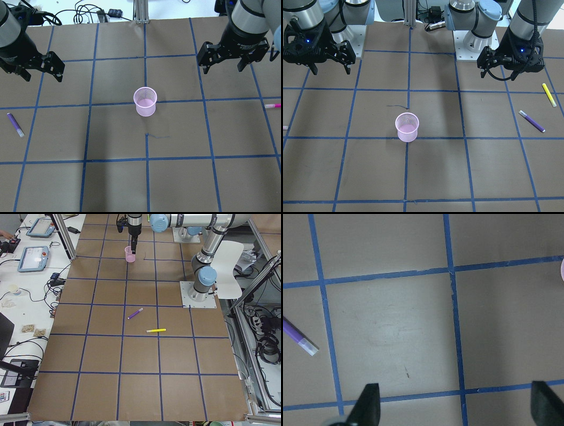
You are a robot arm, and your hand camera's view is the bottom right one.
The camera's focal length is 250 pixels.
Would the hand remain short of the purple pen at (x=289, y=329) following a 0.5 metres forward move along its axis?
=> no
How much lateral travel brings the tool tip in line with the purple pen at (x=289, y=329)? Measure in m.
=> left 0.284 metres
